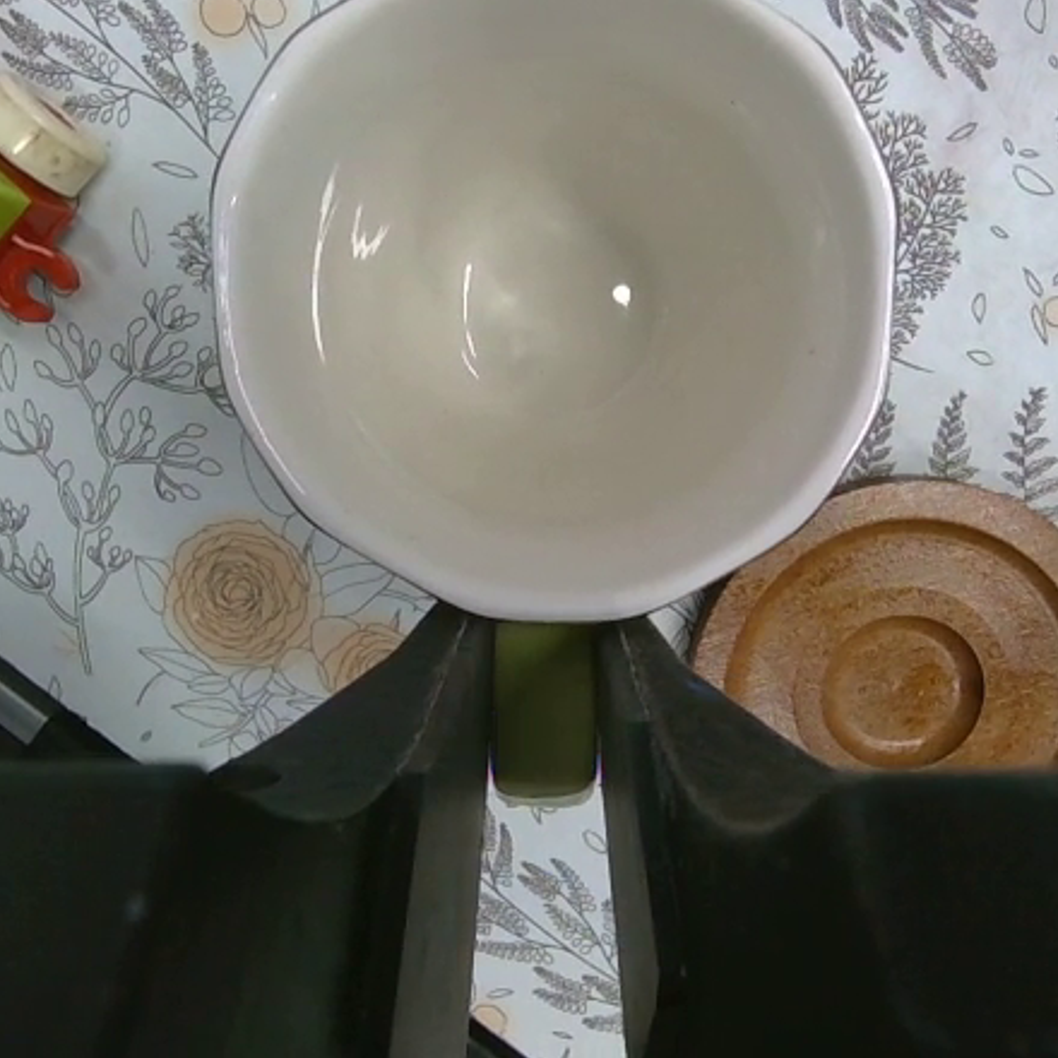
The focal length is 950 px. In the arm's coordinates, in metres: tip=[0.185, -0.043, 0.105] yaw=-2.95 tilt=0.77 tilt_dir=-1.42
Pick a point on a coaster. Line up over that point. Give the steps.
Coaster: at (926, 628)
Going straight down, the gripper lands at: (544, 608)
Offset right in the image: about 0.098 m
Offset up in the image: about -0.025 m
Image right, in the arm's axes = (cos(yaw), sin(yaw)) = (cos(-2.95), sin(-2.95)) = (-0.982, -0.190)
Image up, in the arm's axes = (-sin(yaw), cos(yaw)) = (0.190, -0.982)
Move = offset right * image right + offset up * image up = 0.098 * (-0.982, -0.190) + (-0.025) * (0.190, -0.982) = (-0.101, 0.006) m
New position = tip + move = (0.185, -0.043) + (-0.101, 0.006) = (0.084, -0.037) m
Length of the move = sqrt((-0.101)^2 + 0.006^2) = 0.101 m
Lined up before the move (within 0.02 m)? 0.101 >= 0.02, so no
